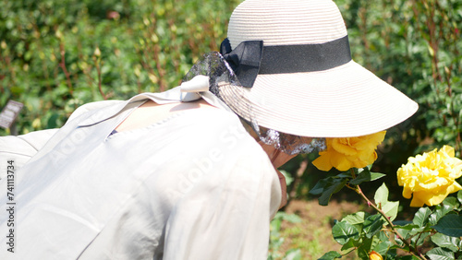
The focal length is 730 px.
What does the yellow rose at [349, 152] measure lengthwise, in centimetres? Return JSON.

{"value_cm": 11.3}

